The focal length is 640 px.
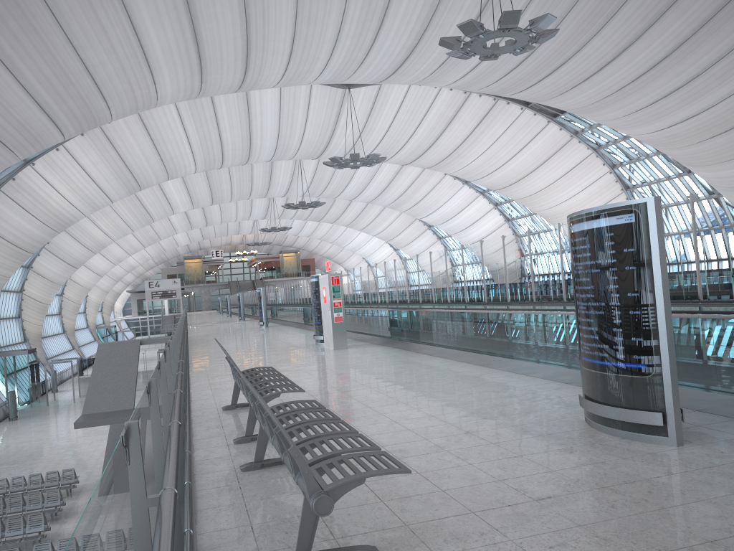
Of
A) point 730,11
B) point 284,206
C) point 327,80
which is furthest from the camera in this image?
point 284,206

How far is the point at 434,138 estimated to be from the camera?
152 ft

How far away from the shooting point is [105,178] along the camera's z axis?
133ft

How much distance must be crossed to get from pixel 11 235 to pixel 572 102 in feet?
113

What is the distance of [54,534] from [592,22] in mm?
28161

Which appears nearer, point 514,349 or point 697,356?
point 697,356

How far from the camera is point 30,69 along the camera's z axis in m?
22.1

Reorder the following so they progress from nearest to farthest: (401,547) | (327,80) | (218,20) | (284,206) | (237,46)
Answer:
(401,547) < (218,20) < (237,46) < (327,80) < (284,206)

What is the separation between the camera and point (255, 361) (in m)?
13.8

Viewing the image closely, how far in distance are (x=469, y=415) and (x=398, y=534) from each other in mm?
3119

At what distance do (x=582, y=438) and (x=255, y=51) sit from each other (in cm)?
2445

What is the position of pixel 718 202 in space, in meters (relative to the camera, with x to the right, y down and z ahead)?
(4.12, -0.85, 7.45)

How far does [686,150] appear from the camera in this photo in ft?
119

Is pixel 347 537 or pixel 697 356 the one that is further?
pixel 697 356

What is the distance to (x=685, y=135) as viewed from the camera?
34.8 m

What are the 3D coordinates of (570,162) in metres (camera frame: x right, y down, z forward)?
(15.28, -8.49, 47.81)

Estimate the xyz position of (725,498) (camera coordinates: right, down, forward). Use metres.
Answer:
(2.05, 1.27, 3.64)

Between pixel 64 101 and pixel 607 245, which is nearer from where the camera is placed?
pixel 607 245

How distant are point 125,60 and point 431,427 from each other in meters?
22.5

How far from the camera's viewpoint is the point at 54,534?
18458 mm

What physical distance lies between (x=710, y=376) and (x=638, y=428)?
4.45ft

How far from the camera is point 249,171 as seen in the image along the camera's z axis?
59060 mm

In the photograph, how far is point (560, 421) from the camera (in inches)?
231
